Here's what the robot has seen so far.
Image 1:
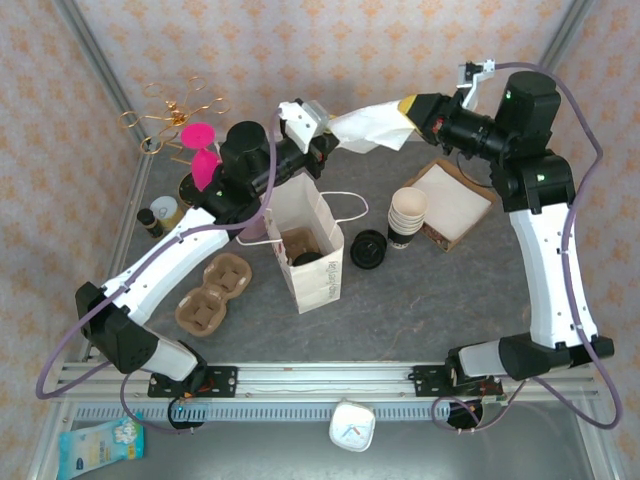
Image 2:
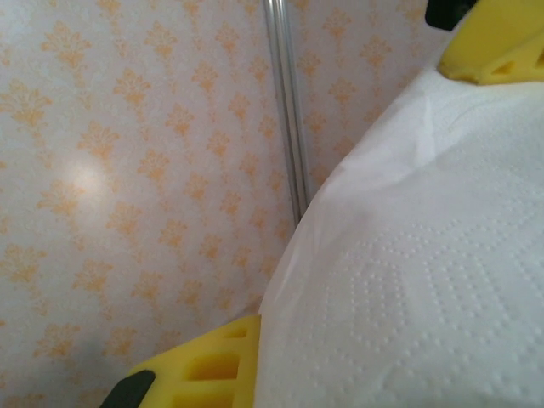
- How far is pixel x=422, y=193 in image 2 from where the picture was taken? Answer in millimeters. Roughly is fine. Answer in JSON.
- {"estimate_mm": 78}
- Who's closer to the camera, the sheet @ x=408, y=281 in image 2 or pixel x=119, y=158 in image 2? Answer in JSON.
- {"estimate": "sheet @ x=408, y=281 in image 2"}
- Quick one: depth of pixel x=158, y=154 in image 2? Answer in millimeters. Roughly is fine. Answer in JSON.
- {"estimate_mm": 542}
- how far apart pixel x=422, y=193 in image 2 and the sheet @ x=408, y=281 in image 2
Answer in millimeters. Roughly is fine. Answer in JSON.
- {"estimate_mm": 28}
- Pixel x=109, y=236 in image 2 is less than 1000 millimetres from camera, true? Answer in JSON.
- {"estimate": true}
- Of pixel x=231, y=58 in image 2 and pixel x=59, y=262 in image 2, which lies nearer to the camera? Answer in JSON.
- {"estimate": "pixel x=59, y=262 in image 2"}
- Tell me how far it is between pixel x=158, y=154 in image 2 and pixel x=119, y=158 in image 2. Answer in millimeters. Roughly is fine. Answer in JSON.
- {"estimate_mm": 65}
